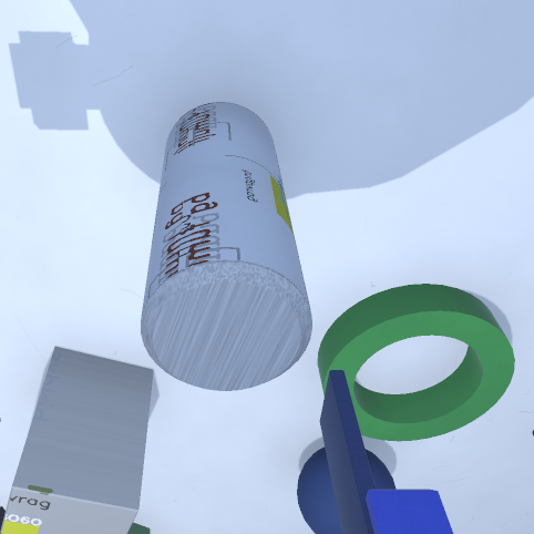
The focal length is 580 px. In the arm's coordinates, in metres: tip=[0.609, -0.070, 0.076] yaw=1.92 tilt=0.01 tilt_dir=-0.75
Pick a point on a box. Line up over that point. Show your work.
Box: pixel (81, 460)
Going straight down, the gripper lands at: (166, 320)
Gap right in the image: about -0.053 m
Gap up in the image: about -0.150 m
Image right, in the arm's axes = (cos(yaw), sin(yaw)) = (cos(1.92), sin(1.92)) = (-0.342, 0.940)
Image up, in the arm's axes = (-sin(yaw), cos(yaw)) = (-0.940, -0.342)
Move = gap right * image right + gap up * image up = -0.053 * (-0.342, 0.940) + (-0.150) * (-0.940, -0.342) = (0.159, 0.001) m
Goal = tip + move = (0.609, -0.070) + (0.159, 0.001) = (0.768, -0.069) m
Distance to move = sqrt(0.159^2 + 0.001^2) = 0.159 m
Lined up to begin with (within 0.02 m)? 0.159 >= 0.02, so no
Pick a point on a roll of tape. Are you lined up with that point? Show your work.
Roll of tape: pixel (414, 319)
Going straight down, the gripper lands at: (166, 320)
Gap right in the image: about 0.127 m
Gap up in the image: about -0.095 m
Image right, in the arm's axes = (cos(yaw), sin(yaw)) = (cos(1.92), sin(1.92)) = (-0.342, 0.940)
Image up, in the arm's axes = (-sin(yaw), cos(yaw)) = (-0.940, -0.342)
Move = gap right * image right + gap up * image up = 0.127 * (-0.342, 0.940) + (-0.095) * (-0.940, -0.342) = (0.046, 0.152) m
Goal = tip + move = (0.609, -0.070) + (0.046, 0.152) = (0.655, 0.082) m
Distance to move = sqrt(0.046^2 + 0.152^2) = 0.159 m
Lined up (within 0.02 m)? 0.159 >= 0.02, so no
